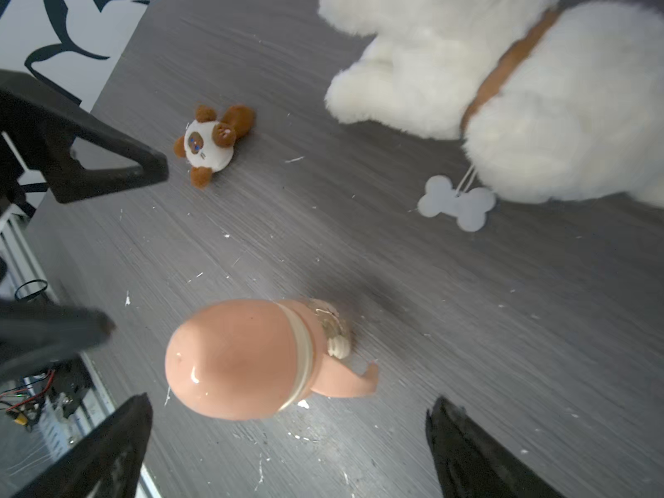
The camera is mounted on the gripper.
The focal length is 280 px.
1. my fingertips and the small plush at x=211, y=144, less than 100 millimeters apart?
1: Yes
2: No
2
